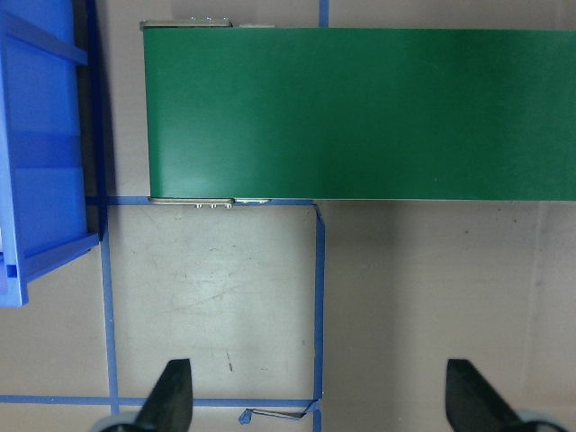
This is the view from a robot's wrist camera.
Distance, please: fingertips to the glossy green conveyor belt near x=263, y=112.
Options: 108.9 cm | 26.9 cm | 54.1 cm | 13.4 cm
=> 26.9 cm
